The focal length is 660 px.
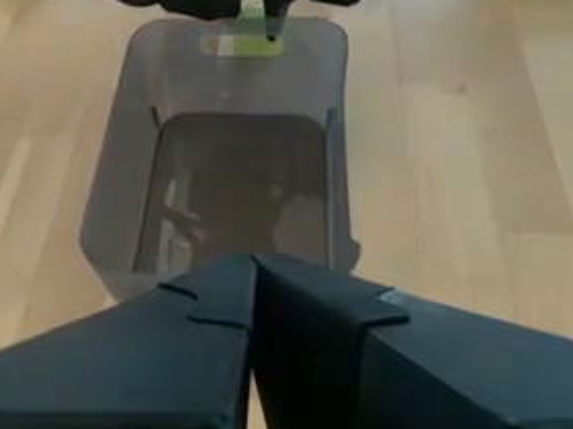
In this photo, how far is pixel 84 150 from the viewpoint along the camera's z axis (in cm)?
47.2

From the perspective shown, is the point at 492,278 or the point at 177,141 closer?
the point at 492,278

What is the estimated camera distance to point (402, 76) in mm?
518

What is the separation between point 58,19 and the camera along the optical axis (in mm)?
563

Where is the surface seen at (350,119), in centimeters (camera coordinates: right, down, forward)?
(4.5, -7.0, 49.1)

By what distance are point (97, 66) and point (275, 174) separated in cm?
18.9

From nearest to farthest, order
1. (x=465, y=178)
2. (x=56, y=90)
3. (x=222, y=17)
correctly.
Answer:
1. (x=222, y=17)
2. (x=465, y=178)
3. (x=56, y=90)

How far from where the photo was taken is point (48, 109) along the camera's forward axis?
49.6cm

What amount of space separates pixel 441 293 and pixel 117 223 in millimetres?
198

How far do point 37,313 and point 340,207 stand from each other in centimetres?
20.0

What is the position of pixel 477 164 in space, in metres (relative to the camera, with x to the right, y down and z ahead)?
(0.126, -0.035, 0.466)

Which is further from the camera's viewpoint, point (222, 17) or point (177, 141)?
point (177, 141)

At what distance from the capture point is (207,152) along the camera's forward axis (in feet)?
1.539

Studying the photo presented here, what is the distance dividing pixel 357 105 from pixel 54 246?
24.1cm

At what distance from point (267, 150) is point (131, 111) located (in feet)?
0.325

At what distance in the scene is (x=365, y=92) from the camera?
507 millimetres

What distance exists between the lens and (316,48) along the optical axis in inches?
17.74

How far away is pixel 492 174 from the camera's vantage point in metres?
0.460

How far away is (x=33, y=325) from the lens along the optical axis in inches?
15.18

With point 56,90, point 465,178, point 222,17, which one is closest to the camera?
point 222,17

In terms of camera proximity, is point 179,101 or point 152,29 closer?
point 152,29

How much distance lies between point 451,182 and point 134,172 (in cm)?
21.0

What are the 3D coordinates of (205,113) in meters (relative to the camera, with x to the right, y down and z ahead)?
(-0.061, -0.076, 0.491)
